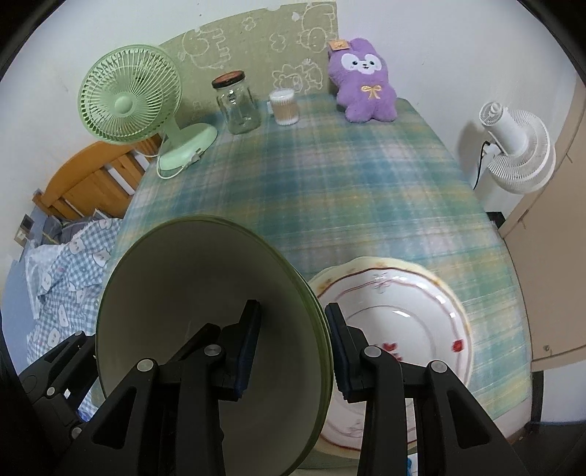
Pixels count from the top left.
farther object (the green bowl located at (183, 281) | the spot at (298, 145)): spot at (298, 145)
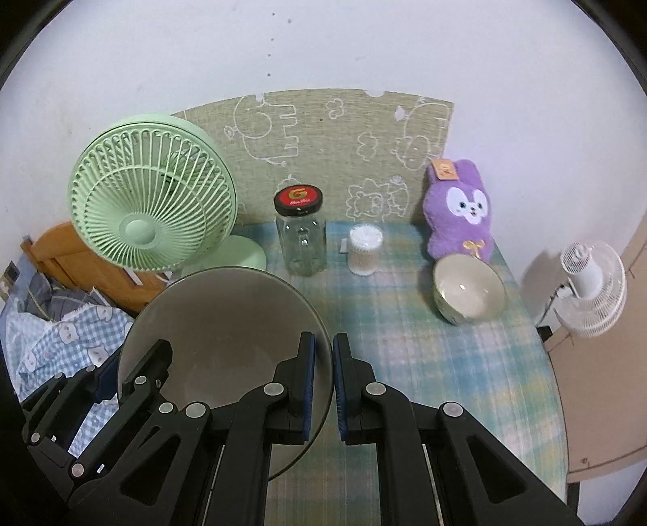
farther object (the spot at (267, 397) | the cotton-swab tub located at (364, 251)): cotton-swab tub located at (364, 251)
